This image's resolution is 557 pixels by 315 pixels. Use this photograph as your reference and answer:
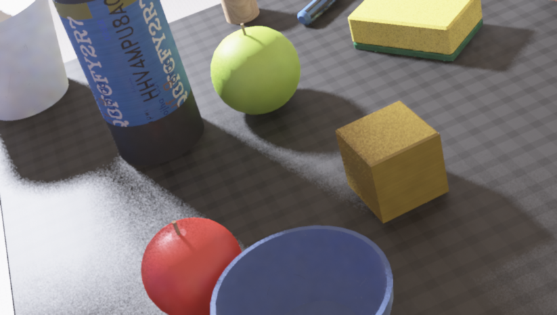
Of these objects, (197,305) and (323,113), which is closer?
(197,305)

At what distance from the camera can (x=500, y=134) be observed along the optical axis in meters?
0.623

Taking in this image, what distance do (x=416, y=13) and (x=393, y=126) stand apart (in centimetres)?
18.7

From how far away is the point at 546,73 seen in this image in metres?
0.670

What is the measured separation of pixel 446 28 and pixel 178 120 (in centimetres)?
23.0

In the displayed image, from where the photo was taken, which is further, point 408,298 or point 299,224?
point 299,224

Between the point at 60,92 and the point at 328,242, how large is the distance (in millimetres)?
403

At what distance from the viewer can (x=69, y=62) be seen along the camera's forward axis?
88.6 cm

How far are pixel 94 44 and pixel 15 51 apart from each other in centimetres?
16.6

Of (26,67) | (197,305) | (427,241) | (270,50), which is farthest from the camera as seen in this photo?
(26,67)

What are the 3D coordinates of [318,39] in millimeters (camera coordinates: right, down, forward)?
(38, -110, 798)

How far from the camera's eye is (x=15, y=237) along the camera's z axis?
665 mm

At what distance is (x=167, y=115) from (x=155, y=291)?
19.6 centimetres

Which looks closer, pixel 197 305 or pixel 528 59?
pixel 197 305

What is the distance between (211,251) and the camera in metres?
0.516

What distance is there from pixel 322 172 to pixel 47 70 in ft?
1.022

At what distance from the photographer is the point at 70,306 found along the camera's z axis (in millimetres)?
587

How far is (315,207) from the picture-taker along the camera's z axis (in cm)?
60.8

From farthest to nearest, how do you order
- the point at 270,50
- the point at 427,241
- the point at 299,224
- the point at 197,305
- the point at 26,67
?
the point at 26,67, the point at 270,50, the point at 299,224, the point at 427,241, the point at 197,305

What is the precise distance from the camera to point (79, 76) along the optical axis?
85.5cm

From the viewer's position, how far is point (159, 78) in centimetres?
66.2

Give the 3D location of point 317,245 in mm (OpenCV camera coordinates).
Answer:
(24, 54, 527)

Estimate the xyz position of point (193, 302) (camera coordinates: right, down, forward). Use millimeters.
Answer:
(-51, 87, 514)
